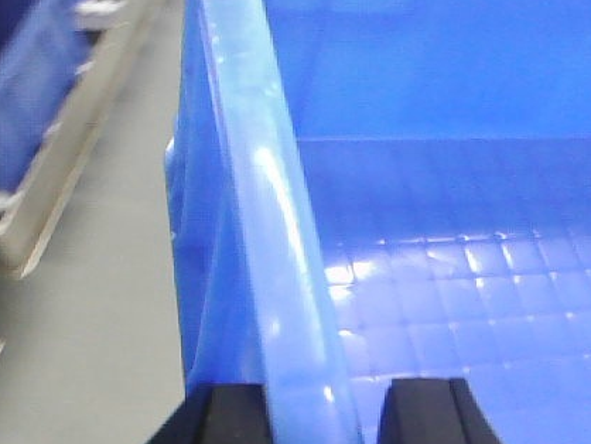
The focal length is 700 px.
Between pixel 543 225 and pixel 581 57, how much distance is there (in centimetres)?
8.6

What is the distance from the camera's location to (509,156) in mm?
371

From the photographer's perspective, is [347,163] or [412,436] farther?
[347,163]

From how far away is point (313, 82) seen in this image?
1.101 feet

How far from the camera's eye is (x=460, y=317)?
1.051 feet

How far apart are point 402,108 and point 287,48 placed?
0.211ft

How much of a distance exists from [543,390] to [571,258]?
7.9 centimetres

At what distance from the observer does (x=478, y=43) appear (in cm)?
31.9

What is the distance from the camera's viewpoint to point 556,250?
34.9cm

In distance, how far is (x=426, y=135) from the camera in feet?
1.193

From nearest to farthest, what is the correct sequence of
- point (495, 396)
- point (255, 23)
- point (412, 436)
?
point (412, 436) → point (255, 23) → point (495, 396)

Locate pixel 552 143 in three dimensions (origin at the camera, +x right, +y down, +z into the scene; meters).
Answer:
(0.141, -0.043, 0.376)

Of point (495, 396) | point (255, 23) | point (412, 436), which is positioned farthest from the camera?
point (495, 396)

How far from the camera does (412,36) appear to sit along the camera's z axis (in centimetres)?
31.4

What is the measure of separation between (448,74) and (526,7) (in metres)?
0.044

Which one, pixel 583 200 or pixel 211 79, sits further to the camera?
pixel 583 200

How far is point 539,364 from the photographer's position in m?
0.310

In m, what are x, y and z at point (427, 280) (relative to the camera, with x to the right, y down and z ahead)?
(0.064, 0.028, 0.329)

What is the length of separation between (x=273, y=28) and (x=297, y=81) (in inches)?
1.40

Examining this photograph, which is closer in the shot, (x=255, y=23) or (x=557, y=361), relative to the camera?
(x=255, y=23)

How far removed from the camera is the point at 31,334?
1046 mm

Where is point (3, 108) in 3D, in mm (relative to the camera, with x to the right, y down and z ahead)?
(-408, -160, 991)
